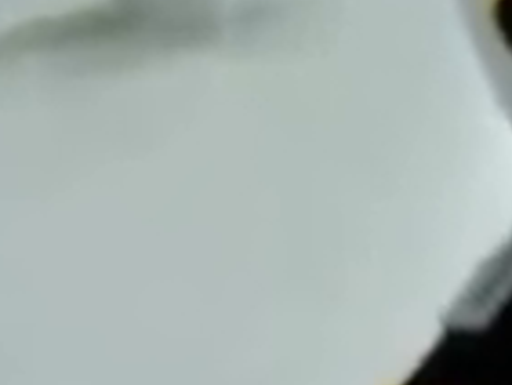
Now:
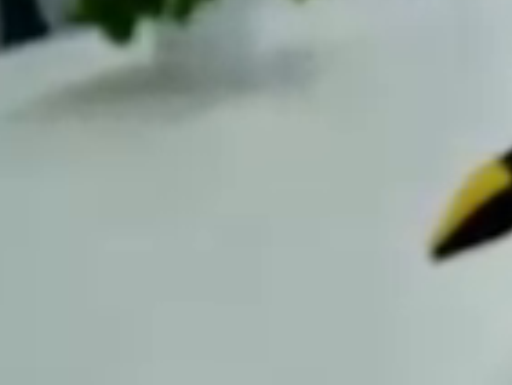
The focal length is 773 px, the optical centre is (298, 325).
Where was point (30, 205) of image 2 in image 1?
out of view
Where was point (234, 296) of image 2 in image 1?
[213, 303]
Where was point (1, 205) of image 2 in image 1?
out of view
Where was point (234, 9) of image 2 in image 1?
out of view
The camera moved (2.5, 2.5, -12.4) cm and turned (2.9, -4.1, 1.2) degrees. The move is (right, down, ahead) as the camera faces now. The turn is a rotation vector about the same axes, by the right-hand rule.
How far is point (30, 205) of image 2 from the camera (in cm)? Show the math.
Same point in image 1: out of view, so can't triangulate
Estimated depth ≈ 60.5 cm
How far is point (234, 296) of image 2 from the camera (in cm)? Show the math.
Same point in image 1: (213, 303)
Lens distortion: small
Without the rotation = (213, 303) rotated by (-2.9, 4.1, -1.2) degrees = (269, 343)
Disparity in y = 343 - 296 = 47 px
Pixels from centre = 343 - 325 = 18 px
Depth = (focal length * move down - pixels from centre * move ahead) / disparity = (773 * 2.5 - 18 * (-12.4)) / 47 = (1932.5 - (-223.2)) / 47 = 2155.7 / 47 = 45.9 cm
